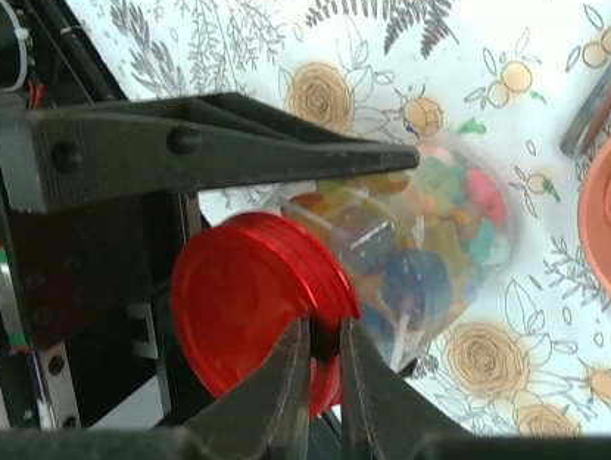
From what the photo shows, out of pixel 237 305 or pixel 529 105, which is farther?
pixel 529 105

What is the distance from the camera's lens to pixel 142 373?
20.6cm

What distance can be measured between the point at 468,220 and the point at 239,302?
0.095 meters

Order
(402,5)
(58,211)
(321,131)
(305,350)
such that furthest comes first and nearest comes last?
(402,5) > (321,131) > (58,211) > (305,350)

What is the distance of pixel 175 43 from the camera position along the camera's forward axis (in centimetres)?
33.8

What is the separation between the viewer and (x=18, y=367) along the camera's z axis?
160 mm

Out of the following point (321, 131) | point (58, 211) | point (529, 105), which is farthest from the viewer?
point (529, 105)

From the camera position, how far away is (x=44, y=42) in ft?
1.344

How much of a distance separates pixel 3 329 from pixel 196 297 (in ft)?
0.169

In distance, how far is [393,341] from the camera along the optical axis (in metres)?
0.173

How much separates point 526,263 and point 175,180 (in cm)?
15.5

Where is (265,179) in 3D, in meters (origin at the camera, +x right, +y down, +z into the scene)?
(-0.011, -0.015, 0.171)

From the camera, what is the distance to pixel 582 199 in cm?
18.0

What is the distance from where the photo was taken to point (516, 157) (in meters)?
0.234

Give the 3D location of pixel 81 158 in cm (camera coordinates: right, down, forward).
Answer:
(-5.5, -1.7, 14.4)

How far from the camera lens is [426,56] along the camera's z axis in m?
0.247

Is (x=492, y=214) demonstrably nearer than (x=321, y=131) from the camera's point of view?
No

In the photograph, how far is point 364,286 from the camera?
0.162 metres

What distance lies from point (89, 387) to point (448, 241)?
5.07 inches

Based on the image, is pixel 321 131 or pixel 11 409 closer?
pixel 11 409

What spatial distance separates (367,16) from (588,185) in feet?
0.425

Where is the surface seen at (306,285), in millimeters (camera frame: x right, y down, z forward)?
(0, 14, 148)

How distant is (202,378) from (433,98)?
6.00 inches
